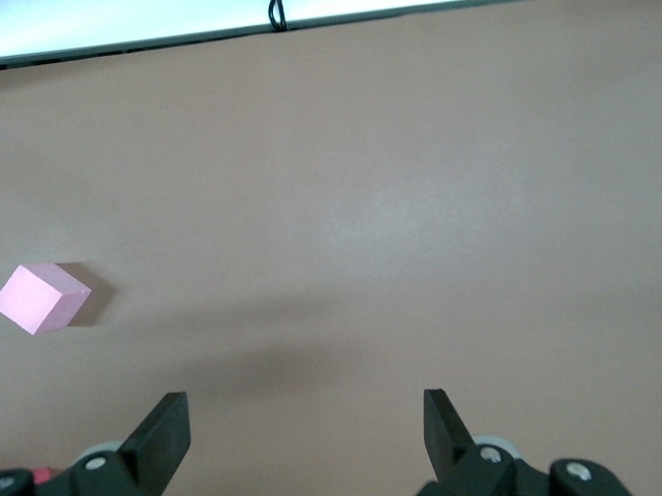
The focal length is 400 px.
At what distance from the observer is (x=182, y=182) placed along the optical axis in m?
0.526

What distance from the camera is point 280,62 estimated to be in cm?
52.7

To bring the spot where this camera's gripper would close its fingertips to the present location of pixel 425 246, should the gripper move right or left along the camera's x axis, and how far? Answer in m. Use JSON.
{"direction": "right", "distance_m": 0.131}

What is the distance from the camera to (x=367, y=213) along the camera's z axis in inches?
20.55

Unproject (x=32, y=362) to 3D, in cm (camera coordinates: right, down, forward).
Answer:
(-39.6, 14.8, 52.2)

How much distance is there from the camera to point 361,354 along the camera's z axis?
1.696ft

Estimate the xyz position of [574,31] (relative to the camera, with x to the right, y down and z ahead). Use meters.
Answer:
(0.319, -0.289, 0.523)

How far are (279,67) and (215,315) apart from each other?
337 millimetres

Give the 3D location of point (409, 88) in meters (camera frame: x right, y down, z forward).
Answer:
(0.100, -0.213, 0.525)

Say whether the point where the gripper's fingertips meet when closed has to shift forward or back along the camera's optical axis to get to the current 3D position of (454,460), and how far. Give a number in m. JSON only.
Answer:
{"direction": "back", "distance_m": 0.051}

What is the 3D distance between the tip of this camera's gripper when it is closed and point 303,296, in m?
0.357

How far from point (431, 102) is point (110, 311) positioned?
0.504 metres

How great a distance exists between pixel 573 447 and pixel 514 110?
445 mm

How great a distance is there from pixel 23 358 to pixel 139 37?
17.85 inches

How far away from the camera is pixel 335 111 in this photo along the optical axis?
525 millimetres

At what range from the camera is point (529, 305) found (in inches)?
20.30

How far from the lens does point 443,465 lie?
0.122 meters

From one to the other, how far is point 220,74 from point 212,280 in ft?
0.895

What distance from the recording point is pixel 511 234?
51.9 centimetres

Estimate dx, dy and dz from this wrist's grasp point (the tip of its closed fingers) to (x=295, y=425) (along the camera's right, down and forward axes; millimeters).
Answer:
(-38, 167, 352)

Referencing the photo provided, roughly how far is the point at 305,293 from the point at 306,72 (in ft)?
0.956

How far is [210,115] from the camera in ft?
1.729
